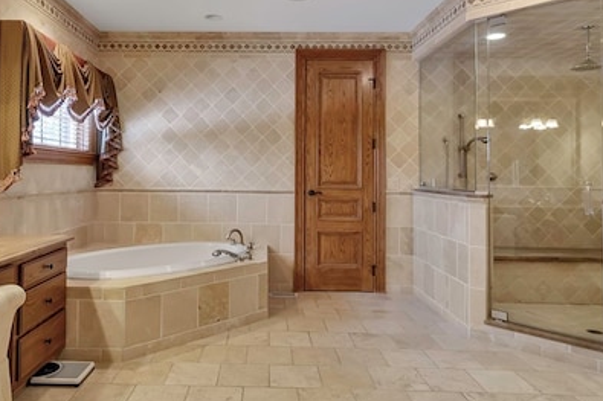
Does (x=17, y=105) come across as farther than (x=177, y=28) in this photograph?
No

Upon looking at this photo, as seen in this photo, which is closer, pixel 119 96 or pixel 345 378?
pixel 345 378

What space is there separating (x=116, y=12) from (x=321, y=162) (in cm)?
230

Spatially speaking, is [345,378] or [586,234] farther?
[586,234]

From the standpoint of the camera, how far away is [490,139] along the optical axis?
386cm

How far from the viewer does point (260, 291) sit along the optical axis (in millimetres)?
3204

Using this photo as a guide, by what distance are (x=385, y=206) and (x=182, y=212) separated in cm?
198

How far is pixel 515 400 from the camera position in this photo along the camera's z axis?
7.55 feet

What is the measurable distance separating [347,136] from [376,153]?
1.06 feet

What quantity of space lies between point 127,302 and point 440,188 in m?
2.74

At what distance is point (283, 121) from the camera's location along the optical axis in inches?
153

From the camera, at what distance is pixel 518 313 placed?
321cm

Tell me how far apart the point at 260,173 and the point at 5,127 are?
2.21m

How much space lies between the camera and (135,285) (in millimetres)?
2436

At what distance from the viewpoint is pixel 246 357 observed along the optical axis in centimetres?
256

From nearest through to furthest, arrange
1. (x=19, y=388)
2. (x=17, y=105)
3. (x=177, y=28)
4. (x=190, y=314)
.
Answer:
(x=19, y=388)
(x=17, y=105)
(x=190, y=314)
(x=177, y=28)

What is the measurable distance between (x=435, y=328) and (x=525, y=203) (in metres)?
1.82

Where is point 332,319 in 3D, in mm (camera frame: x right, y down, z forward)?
(211, 934, 3324)

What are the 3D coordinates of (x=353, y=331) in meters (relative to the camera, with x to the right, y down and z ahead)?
(0.35, 0.95, 3.09)

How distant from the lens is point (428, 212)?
379cm

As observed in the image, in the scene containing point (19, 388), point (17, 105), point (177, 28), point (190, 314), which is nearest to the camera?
point (19, 388)

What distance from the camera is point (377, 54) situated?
398cm

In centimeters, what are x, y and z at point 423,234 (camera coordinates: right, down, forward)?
(108, 29, 391)
